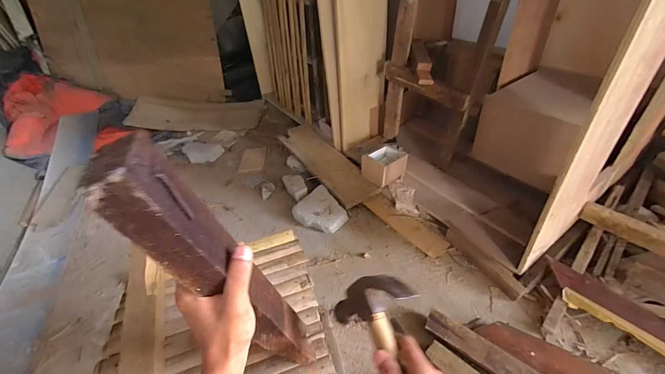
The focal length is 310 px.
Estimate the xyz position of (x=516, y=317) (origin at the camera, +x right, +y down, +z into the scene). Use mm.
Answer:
(537, 381, 919)

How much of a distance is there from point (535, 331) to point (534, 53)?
107.0 centimetres

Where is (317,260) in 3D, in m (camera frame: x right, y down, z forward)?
(-0.055, 0.271, 1.145)

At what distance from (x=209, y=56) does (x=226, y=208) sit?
155.0 centimetres

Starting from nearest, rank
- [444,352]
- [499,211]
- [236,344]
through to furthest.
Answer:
[236,344]
[444,352]
[499,211]

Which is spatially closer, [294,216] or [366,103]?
[294,216]

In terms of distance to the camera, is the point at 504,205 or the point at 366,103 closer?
the point at 504,205

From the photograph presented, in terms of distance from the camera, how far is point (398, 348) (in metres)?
0.366

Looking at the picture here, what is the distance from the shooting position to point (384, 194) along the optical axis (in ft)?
4.422

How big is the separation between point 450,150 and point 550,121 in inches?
15.65

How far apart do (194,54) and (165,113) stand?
0.546m

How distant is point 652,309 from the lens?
0.882 metres

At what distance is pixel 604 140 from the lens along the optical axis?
765 mm

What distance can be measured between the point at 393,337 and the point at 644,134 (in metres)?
1.208

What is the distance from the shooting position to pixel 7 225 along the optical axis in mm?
1357

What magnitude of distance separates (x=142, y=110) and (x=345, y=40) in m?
1.674

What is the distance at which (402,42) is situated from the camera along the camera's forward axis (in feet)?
4.097

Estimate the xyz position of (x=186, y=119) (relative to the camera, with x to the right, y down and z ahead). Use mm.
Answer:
(-1043, -481, 2177)

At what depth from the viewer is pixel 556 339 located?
86.2 centimetres

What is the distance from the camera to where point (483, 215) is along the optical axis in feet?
3.772

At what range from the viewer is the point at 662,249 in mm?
902

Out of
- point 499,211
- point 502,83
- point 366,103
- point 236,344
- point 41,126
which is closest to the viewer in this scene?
point 236,344

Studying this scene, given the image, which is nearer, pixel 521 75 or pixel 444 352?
pixel 444 352
